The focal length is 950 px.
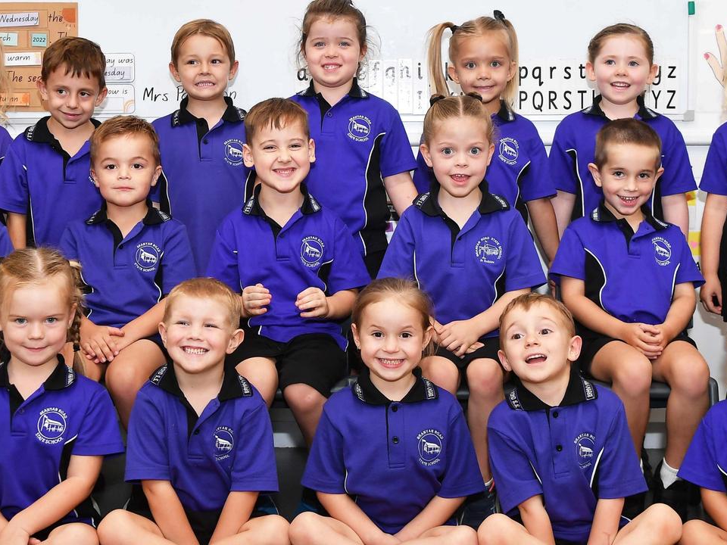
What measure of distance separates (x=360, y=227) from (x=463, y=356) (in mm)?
692

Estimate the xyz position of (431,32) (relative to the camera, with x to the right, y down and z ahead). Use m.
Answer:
(0.27, -0.97, 3.84)

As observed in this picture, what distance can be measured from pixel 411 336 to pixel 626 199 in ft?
3.00

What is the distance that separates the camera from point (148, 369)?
8.99ft

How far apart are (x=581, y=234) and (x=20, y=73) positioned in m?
2.40

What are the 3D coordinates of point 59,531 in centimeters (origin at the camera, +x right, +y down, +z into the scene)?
(-74, 63, 232)

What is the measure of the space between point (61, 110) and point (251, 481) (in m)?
1.57

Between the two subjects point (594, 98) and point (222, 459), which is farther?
point (594, 98)

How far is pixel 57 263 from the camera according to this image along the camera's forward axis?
2.59 meters

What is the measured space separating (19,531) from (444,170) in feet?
5.19

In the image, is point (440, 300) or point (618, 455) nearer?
point (618, 455)

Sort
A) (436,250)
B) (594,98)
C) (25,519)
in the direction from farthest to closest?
(594,98) → (436,250) → (25,519)

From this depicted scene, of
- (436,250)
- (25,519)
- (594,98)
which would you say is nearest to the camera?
(25,519)

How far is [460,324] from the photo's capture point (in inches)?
111

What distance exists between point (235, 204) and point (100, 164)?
20.0 inches

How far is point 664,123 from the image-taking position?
3.36 meters

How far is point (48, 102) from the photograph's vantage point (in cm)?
330

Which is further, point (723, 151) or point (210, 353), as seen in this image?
point (723, 151)

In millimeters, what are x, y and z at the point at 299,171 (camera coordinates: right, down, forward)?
(-201, -318, 2996)

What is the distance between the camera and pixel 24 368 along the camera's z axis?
2.53 metres

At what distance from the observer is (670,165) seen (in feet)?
10.9

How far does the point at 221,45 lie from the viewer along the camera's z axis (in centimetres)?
337

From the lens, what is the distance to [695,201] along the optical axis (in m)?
3.94
